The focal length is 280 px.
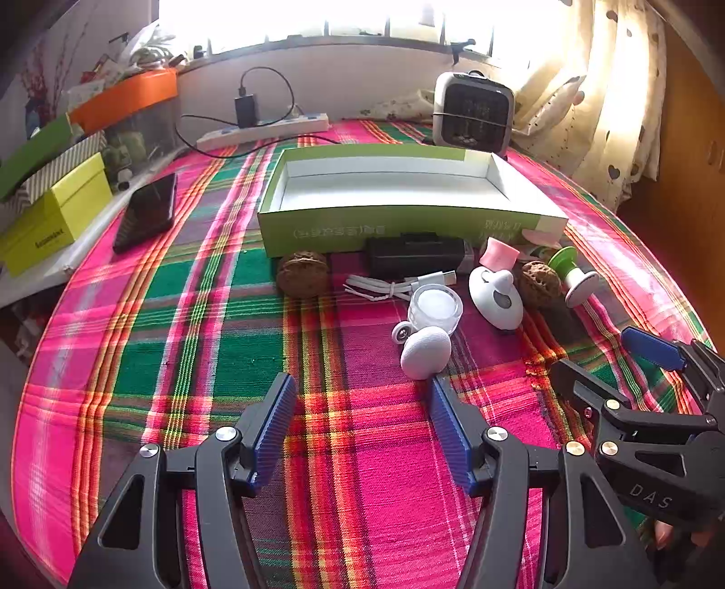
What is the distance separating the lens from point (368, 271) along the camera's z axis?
0.573 feet

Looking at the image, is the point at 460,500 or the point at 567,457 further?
the point at 460,500

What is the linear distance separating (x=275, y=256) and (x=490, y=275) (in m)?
0.14

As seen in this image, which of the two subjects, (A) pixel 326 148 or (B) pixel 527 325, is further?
(A) pixel 326 148

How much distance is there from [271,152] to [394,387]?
0.38 meters

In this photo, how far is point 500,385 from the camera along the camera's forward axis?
0.407 ft

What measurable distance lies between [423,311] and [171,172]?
0.47m

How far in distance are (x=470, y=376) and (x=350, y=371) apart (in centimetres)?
5.9

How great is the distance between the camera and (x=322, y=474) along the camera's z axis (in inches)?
3.82

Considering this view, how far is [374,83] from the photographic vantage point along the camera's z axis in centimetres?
49.0

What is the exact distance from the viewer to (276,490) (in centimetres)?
9.1

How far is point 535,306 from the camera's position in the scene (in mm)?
157

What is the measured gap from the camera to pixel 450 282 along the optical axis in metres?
0.15

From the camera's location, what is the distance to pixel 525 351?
0.447 feet

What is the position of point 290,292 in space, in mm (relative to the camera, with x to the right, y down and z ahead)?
(-40, -9, 152)

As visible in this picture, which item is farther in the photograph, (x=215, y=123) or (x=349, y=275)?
(x=215, y=123)

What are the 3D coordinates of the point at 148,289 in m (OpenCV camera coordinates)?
(-0.160, -0.014, 0.165)
